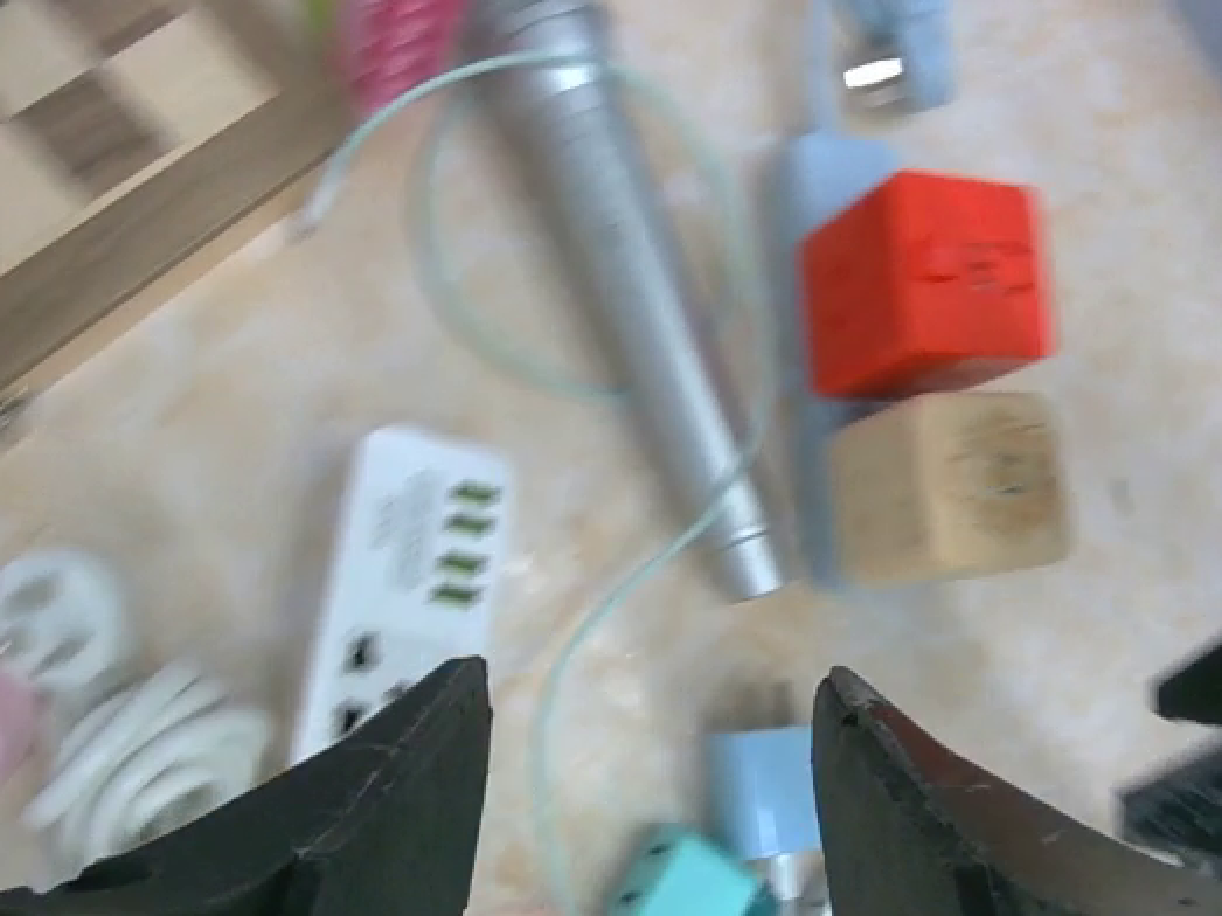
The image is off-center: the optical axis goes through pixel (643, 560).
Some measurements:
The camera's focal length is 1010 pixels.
Identify the beige cube socket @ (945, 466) and give its position relative to the camera as x, y, z in inches, using the axes x forward, y right, z up. -> (12.2, 3.6, 1.1)
Identify the white power strip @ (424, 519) and give its position relative to the camera as x, y, z in inches, using the axes x forward, y right, z up. -> (11.9, -2.6, 0.5)
